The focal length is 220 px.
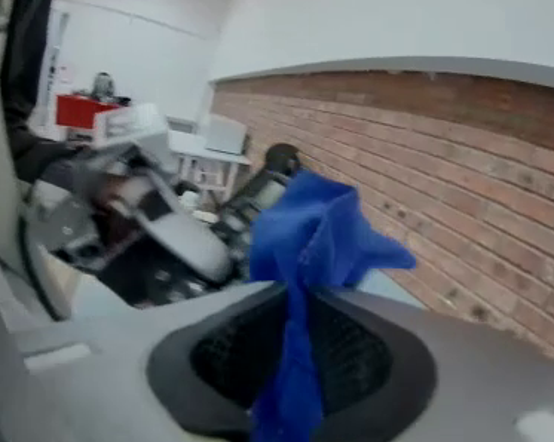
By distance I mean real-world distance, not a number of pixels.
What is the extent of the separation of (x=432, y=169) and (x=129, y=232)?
0.73m

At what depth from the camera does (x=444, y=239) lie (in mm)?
551

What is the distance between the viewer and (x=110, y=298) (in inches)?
15.44

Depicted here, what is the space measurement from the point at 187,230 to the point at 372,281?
66.3 cm

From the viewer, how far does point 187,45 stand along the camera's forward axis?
2.77 m

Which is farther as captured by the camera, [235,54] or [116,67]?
[116,67]

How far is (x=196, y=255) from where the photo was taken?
0.15 meters

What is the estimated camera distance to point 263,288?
106mm

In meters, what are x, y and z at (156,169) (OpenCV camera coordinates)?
(-0.104, -0.040, 0.179)

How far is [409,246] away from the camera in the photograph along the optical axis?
2.135 feet

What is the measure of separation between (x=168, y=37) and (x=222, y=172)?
2860 mm

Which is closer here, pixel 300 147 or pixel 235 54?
pixel 300 147

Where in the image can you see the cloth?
(305, 238)

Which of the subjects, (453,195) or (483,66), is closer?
(483,66)

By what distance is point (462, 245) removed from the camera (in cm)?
50.5

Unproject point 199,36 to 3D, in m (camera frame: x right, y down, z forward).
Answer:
(-1.321, -2.867, 2.755)

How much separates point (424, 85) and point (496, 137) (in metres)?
0.30

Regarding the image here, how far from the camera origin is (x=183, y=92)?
3101mm
